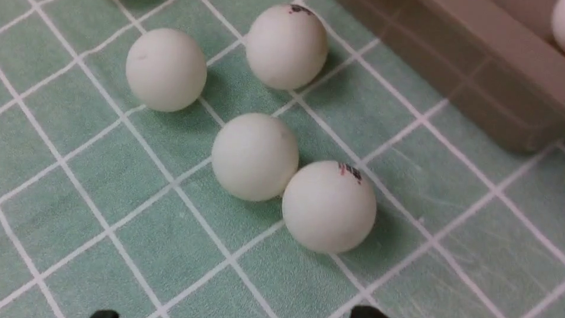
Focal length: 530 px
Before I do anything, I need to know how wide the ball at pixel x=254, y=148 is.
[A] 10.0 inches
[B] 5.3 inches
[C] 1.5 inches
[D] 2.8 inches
C
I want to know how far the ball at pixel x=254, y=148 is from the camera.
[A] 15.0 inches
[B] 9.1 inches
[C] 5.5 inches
B
